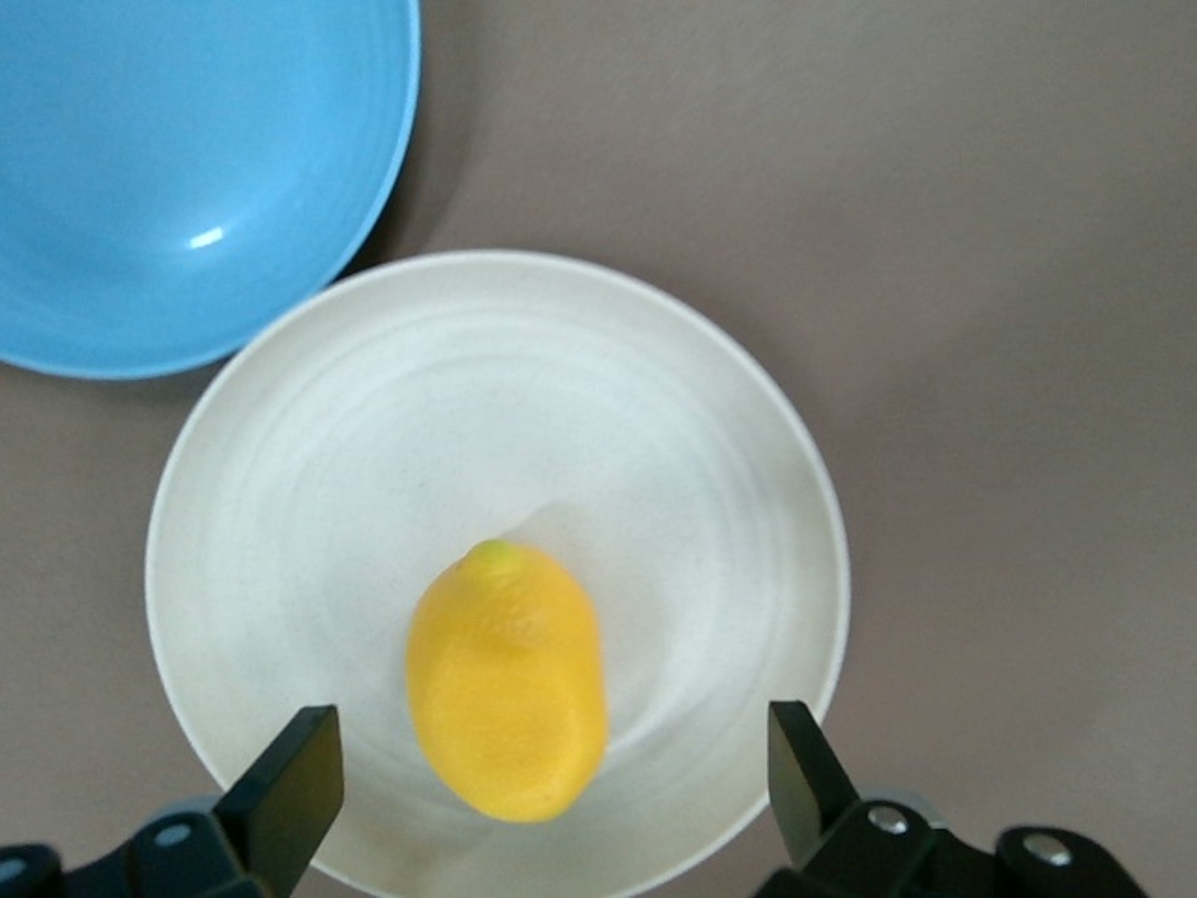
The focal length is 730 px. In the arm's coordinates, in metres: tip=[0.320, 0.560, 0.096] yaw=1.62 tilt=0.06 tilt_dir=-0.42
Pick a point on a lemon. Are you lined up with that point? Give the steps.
Lemon: at (505, 659)
Spot straight below the gripper: (565, 652)
Error right in the image ≈ -0.015 m
Error up in the image ≈ 0.000 m
Image right, in the arm's axes = (cos(yaw), sin(yaw)) = (cos(1.62), sin(1.62)) = (-0.049, 0.999)
Image up, in the arm's axes = (-sin(yaw), cos(yaw)) = (-0.999, -0.049)
Move = error right × image right + error up × image up = -0.015 × (-0.049, 0.999) + 0.000 × (-0.999, -0.049) = (0.001, -0.015) m
Target = tip + move = (0.320, 0.560) + (0.001, -0.015) = (0.321, 0.545) m
Distance to move = √(0.001² + (-0.015)²) = 0.015 m
Lined up (within 0.02 m)? 0.015 < 0.02, so yes
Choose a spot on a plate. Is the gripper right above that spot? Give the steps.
Plate: at (455, 401)
Spot straight below the gripper: (565, 652)
Error right in the image ≈ -0.037 m
Error up in the image ≈ 0.064 m
Image right, in the arm's axes = (cos(yaw), sin(yaw)) = (cos(1.62), sin(1.62)) = (-0.049, 0.999)
Image up, in the arm's axes = (-sin(yaw), cos(yaw)) = (-0.999, -0.049)
Move = error right × image right + error up × image up = -0.037 × (-0.049, 0.999) + 0.064 × (-0.999, -0.049) = (-0.062, -0.040) m
Target = tip + move = (0.320, 0.560) + (-0.062, -0.040) = (0.258, 0.520) m
Distance to move = √((-0.062)² + (-0.040)²) = 0.074 m
Lined up (within 0.02 m)? 0.074 ≥ 0.02, so no
